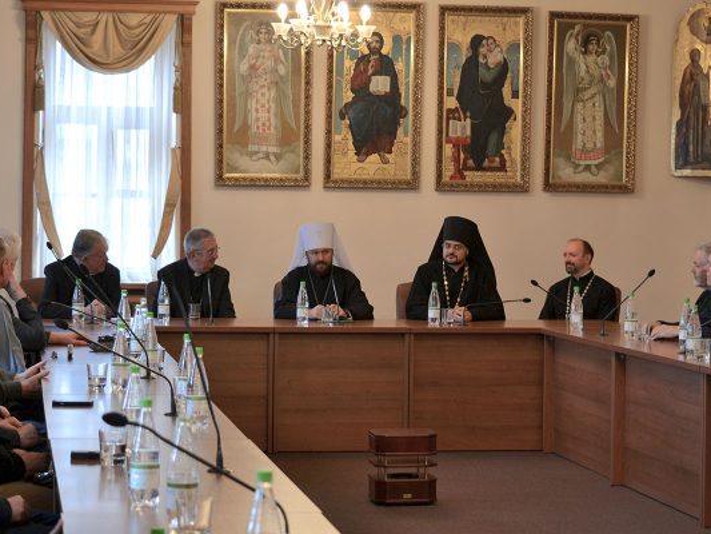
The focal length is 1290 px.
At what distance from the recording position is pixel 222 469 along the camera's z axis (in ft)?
11.2

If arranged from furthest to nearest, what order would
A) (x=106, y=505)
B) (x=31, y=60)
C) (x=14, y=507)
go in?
(x=31, y=60), (x=14, y=507), (x=106, y=505)

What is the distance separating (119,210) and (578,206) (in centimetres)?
385

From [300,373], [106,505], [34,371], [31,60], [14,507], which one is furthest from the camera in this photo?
[31,60]

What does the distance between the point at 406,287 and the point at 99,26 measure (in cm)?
325

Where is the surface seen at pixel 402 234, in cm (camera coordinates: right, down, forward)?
(39, -27, 1076)

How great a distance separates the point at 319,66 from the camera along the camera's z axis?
10582 mm

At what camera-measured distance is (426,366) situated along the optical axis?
8.14 meters

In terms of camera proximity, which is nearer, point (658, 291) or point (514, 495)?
point (514, 495)

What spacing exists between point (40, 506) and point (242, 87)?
242 inches

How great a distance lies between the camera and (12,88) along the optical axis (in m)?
10.2

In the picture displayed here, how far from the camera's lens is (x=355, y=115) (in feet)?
34.7

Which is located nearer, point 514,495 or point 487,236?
point 514,495

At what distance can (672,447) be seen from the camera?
6495 millimetres

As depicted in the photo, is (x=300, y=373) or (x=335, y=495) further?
(x=300, y=373)

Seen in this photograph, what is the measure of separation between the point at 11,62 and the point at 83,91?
60cm

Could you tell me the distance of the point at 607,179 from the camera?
36.2 feet

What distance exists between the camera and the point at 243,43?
411 inches

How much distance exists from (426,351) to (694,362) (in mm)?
2330

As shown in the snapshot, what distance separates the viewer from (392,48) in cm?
1062

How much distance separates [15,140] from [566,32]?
182 inches

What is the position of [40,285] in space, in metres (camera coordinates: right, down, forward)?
(-2.32, 0.13, 9.57)

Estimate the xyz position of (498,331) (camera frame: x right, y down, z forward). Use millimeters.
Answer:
(901, 408, 8155)
